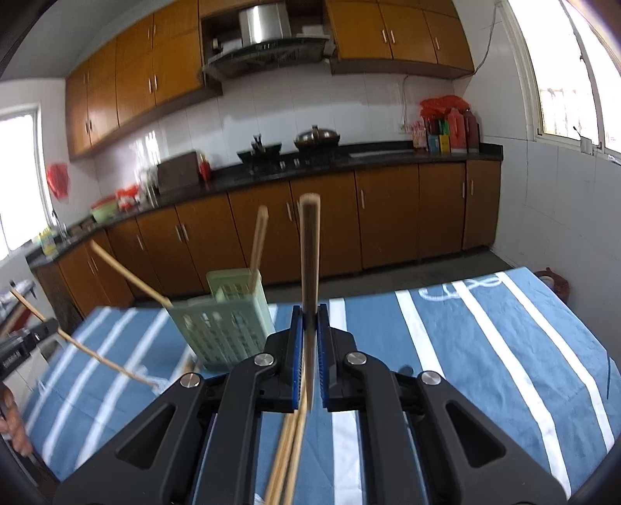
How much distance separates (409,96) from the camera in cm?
157.1

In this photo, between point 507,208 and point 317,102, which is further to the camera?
point 317,102

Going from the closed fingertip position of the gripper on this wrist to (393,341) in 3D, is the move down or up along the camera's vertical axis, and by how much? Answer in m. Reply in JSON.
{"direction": "down", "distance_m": 0.103}

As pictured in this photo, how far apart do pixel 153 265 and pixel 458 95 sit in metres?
2.907

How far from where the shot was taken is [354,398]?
6.3cm

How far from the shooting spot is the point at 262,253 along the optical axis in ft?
4.999

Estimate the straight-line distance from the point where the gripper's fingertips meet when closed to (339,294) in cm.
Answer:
138.6

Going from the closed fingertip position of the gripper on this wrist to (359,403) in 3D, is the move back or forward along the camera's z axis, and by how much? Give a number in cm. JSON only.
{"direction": "back", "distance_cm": 6.6}

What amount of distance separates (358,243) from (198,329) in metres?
1.326

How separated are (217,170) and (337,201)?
106.5 centimetres

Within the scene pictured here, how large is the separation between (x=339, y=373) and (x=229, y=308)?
0.225 metres

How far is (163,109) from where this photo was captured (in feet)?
4.412

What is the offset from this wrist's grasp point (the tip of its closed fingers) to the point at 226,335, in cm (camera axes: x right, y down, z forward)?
(-11.3, 7.5, 16.4)

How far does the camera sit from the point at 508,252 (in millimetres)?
1369

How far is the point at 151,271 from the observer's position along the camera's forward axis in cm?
155.4

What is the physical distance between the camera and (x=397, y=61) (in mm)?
1194

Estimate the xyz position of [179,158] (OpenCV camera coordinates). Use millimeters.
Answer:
(-1105, -794, 1698)

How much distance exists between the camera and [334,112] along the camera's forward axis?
5.407 ft

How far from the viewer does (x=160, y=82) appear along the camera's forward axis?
1139 millimetres

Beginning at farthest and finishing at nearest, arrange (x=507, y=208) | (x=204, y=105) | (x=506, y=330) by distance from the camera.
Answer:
1. (x=204, y=105)
2. (x=507, y=208)
3. (x=506, y=330)

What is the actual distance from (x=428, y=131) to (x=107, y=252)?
108.14 inches

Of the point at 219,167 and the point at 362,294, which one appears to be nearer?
the point at 362,294

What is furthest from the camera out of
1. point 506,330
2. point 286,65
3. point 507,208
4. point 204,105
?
point 204,105

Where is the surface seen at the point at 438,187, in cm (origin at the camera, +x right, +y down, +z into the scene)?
(82.6, -42.1, 135.0)

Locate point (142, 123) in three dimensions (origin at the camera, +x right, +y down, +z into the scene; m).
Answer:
(-1.433, -1.099, 1.445)

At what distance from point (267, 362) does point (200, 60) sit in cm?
185.0
